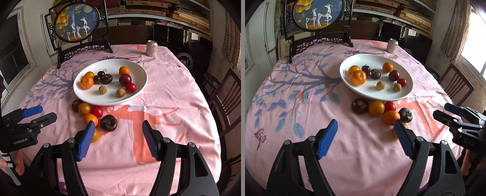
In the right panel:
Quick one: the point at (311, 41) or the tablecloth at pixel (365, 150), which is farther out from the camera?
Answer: The more distant is the point at (311, 41).
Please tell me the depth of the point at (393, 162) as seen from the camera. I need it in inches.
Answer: Estimated at 5.8in.
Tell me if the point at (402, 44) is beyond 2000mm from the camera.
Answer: No
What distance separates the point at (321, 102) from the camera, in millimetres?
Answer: Estimated at 221mm.
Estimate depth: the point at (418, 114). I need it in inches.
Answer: The point at (418, 114) sits about 9.5in away.
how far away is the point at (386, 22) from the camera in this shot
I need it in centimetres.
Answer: Looks like 89.1cm.
